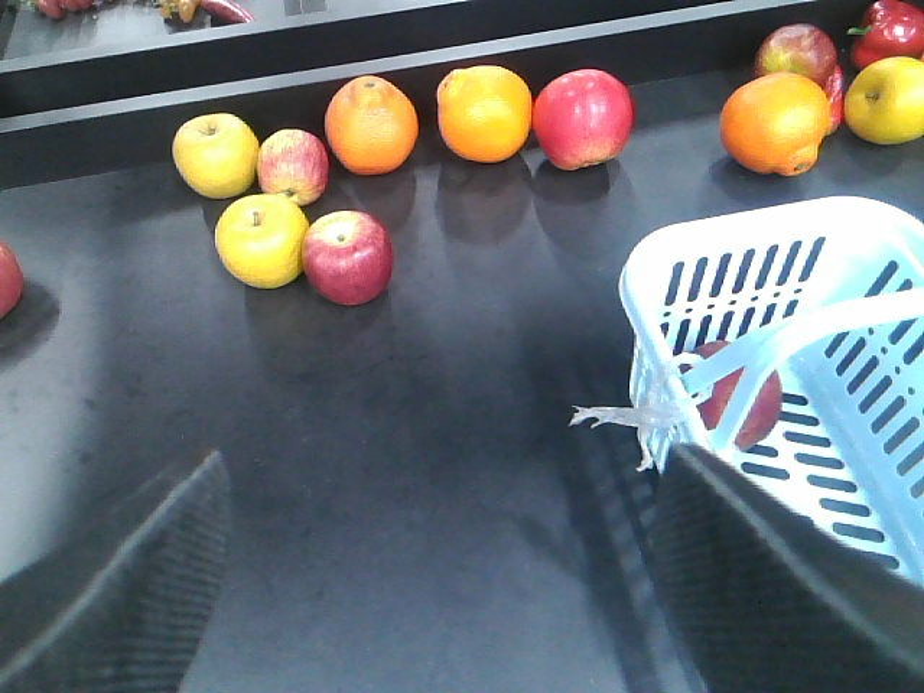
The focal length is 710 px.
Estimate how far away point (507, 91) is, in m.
0.676
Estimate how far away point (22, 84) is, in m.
0.779
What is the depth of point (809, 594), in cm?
7.6
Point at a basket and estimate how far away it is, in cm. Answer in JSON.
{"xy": [810, 285], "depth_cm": 50.7}
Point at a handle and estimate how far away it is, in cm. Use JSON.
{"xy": [768, 345], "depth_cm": 31.7}
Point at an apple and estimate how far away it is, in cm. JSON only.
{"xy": [585, 109], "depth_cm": 65.2}
